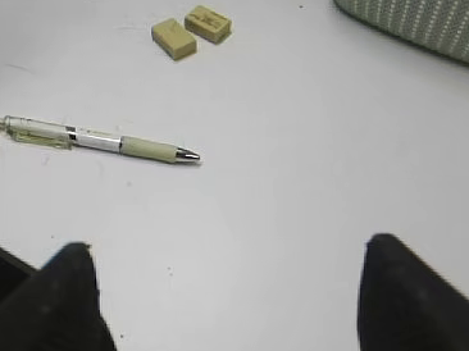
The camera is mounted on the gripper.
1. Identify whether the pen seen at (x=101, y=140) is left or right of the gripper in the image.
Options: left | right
left
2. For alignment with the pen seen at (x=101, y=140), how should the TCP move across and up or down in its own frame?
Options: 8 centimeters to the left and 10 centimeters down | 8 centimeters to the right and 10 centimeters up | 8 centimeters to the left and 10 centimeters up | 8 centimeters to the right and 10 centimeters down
8 centimeters to the left and 10 centimeters down
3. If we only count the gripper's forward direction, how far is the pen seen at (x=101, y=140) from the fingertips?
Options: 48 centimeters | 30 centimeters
30 centimeters
